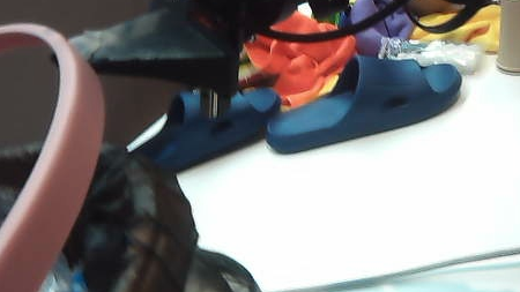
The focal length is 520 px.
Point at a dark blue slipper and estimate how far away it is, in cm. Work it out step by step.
Pixel: (379, 95)
Edge pixels: (274, 116), (457, 72)
Size in pixels = sqrt((457 - 274)^2 + (116 - 72)^2) = 188 px
Actual size: about 26.5 cm
Depth = focal length * actual size / size in pixels = 520 * 26.5 / 188 = 73.3 cm
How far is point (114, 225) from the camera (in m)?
0.216
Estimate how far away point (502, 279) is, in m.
0.463
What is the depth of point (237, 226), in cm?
63.5
